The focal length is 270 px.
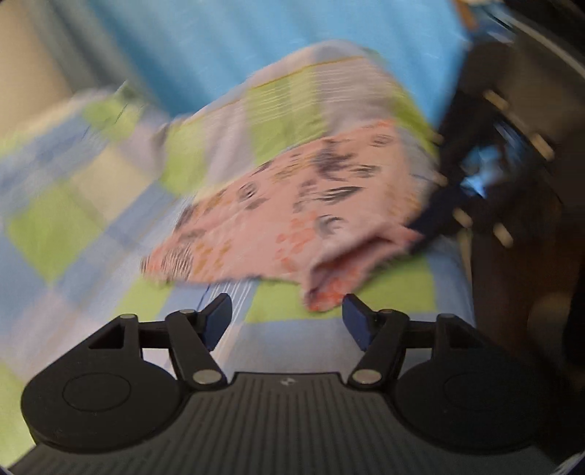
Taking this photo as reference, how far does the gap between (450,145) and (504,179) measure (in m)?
0.042

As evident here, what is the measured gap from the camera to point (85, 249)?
421 mm

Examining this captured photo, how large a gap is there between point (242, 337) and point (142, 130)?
62.0cm

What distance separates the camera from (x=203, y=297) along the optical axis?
0.889ft

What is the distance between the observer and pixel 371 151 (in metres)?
0.345

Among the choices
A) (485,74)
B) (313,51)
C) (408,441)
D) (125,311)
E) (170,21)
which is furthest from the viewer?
(170,21)

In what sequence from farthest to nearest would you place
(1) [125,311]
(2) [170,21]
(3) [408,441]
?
(2) [170,21], (1) [125,311], (3) [408,441]

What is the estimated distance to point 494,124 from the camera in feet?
0.345

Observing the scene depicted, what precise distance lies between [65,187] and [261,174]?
43.3 cm

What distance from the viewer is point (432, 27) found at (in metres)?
0.453

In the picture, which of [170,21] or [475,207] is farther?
[170,21]

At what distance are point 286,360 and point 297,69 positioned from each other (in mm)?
481

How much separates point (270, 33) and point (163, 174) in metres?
0.463

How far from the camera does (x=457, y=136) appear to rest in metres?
0.127

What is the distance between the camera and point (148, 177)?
1.915 feet

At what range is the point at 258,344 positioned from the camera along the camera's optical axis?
0.607ft

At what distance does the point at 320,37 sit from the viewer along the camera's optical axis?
541mm

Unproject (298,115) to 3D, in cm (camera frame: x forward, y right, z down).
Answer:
(46.8, 2.1, -21.5)

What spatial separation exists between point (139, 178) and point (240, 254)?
1.515 feet

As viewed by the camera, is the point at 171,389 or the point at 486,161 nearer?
the point at 171,389

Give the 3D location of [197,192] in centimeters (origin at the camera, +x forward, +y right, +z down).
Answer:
(58.6, -20.5, -8.7)

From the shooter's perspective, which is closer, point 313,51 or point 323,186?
point 323,186

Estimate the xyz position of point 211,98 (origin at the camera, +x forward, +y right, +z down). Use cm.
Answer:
(71.5, -22.6, -39.5)
